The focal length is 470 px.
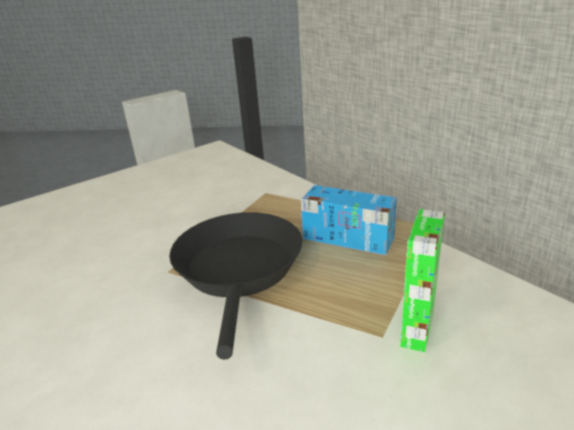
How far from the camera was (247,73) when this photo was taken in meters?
2.46

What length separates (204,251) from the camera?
92.8 centimetres

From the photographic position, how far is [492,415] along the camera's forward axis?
56.6cm

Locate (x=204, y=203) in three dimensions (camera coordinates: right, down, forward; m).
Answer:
(-0.191, -0.026, 1.112)

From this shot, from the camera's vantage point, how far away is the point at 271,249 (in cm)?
91.7

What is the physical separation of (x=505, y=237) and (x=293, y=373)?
0.79 m

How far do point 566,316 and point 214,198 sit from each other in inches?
30.35

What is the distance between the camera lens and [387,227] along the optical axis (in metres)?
0.85

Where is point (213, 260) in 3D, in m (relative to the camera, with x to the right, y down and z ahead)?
(-0.139, 0.086, 0.899)

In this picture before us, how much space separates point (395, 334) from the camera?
2.295ft

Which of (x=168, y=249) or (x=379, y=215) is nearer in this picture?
(x=379, y=215)

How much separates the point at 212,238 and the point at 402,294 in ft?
1.29

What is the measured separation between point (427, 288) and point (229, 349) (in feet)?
0.89

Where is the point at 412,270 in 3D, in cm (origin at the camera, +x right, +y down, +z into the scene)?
(16.4, 7.4, 60.4)

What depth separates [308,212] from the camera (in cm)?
91.1

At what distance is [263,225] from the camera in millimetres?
958

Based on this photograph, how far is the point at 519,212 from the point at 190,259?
31.38 inches

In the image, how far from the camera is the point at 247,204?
1.09 metres

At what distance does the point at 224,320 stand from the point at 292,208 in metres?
0.44
